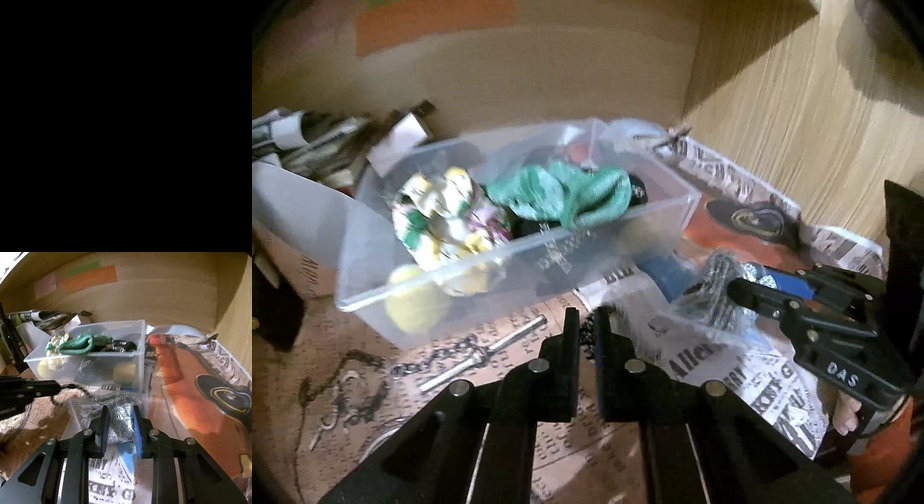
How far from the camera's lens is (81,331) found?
0.308 meters

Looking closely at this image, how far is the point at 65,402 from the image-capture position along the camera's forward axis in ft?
0.610

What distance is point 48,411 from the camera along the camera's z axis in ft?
0.568

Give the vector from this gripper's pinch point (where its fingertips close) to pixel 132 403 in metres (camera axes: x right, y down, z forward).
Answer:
(0.012, -0.011, 0.001)

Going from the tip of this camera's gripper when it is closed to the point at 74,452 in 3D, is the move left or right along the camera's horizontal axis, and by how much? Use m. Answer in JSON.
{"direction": "left", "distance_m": 0.023}

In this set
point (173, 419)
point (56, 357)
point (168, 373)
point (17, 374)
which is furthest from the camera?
point (17, 374)

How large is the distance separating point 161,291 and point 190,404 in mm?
312

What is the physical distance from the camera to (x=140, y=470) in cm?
9.7

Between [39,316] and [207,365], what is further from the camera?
[39,316]

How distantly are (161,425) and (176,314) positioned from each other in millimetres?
326

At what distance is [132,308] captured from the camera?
0.333 metres

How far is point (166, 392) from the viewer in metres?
0.190

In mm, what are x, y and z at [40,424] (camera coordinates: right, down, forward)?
(-142, 76, 150)

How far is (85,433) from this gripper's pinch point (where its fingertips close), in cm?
5.9

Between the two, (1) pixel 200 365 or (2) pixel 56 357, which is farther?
(1) pixel 200 365

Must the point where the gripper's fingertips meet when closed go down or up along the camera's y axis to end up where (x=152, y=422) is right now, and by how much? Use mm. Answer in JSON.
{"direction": "down", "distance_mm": 19}

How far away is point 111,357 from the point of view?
6.40 inches

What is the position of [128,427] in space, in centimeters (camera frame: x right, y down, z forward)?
(0.3, 4.7, 10.8)

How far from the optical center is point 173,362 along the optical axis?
0.838 feet

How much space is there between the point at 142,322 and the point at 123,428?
0.231 meters

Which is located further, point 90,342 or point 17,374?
point 17,374

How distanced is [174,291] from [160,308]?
0.074 m

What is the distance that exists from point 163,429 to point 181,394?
73 millimetres

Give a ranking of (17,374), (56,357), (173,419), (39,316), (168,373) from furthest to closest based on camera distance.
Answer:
(17,374)
(39,316)
(168,373)
(56,357)
(173,419)

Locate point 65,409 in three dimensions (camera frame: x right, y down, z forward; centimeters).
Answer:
(-9.8, 5.2, 17.4)

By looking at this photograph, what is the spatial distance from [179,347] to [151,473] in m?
0.326

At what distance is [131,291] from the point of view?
293 mm
